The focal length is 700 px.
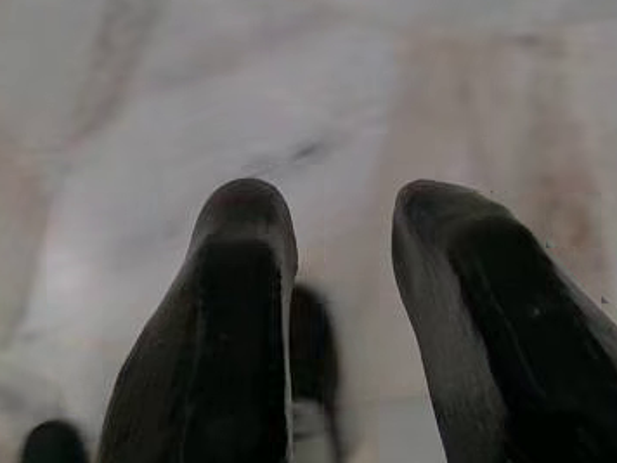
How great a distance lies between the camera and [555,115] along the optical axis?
718 millimetres

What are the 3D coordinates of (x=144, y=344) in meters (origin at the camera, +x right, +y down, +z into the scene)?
(-0.019, 0.013, 0.081)

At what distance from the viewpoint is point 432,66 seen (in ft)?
2.412

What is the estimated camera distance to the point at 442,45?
0.744 metres

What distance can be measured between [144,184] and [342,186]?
0.204 m

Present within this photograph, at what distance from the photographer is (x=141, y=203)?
0.716 m

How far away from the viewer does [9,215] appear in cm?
72.7

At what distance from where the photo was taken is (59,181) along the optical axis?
0.727 meters

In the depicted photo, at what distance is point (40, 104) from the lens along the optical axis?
0.744m

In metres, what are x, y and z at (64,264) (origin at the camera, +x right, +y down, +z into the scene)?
(-0.252, 0.034, 0.715)

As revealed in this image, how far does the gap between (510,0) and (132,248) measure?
0.492 m

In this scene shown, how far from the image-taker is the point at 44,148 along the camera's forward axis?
73.5cm

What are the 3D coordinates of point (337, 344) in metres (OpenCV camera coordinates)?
(0.027, 0.108, 0.696)

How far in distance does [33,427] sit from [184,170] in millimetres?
295

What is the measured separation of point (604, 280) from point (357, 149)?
267 millimetres

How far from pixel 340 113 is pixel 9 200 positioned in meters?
0.364

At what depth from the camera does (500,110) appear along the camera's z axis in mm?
721

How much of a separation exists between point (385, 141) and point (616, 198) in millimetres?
231
